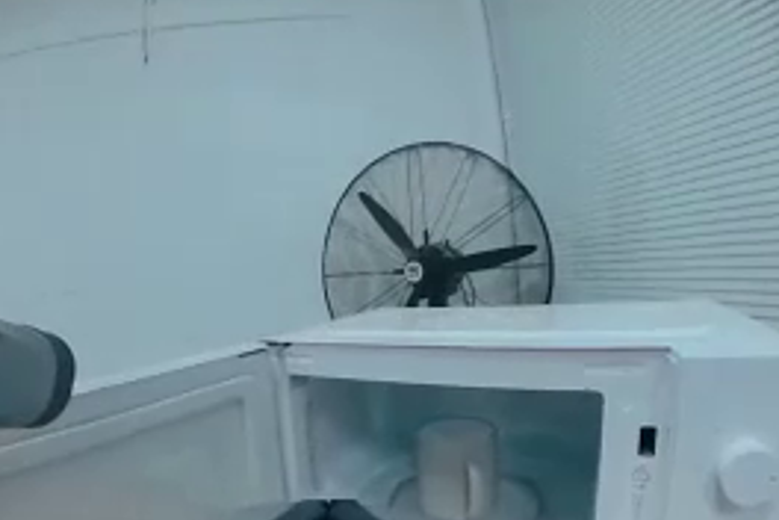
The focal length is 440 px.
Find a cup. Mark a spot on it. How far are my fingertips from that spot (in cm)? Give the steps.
Where the fingertips would meet: pixel (299, 493), depth ≈ 10.7 cm
Cup: pixel (458, 468), depth ≈ 40.0 cm
Forward = object depth - fingertip depth = 40.0 - 10.7 = 29.3 cm
Right of the fingertips ≈ 13.3 cm
Down from the fingertips ≈ 12.4 cm
Distance = √(forward² + right² + down²) = √(29.3² + 13.3² + 12.4²) = 34.5 cm
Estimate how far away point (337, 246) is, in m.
1.503
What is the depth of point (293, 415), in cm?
43.1
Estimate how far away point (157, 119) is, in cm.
166.6
